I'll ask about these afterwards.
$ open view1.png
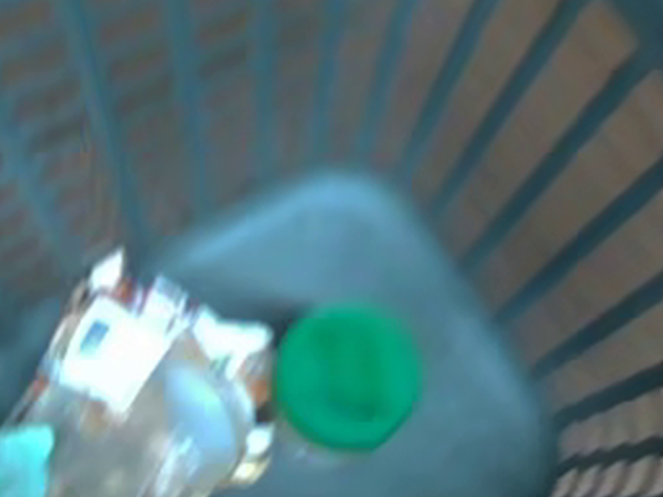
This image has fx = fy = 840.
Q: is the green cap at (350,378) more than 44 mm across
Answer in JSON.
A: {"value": true}
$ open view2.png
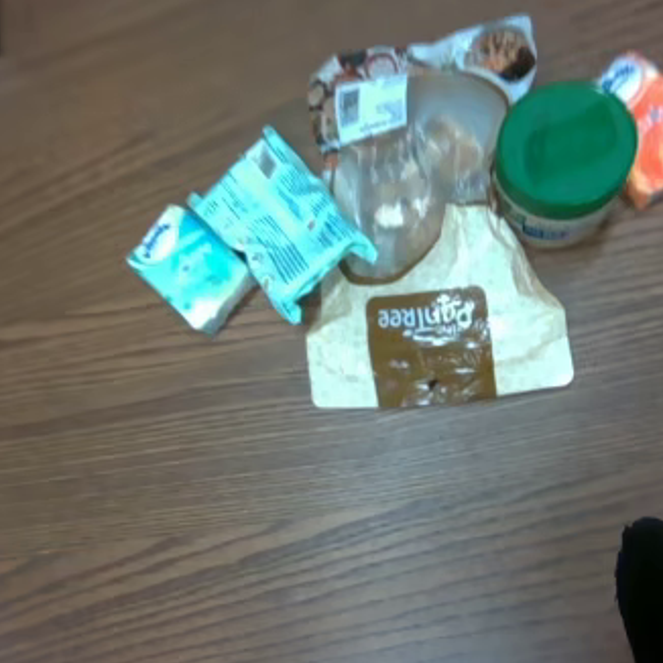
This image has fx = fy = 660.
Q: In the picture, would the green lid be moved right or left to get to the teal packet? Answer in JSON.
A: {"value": "left"}
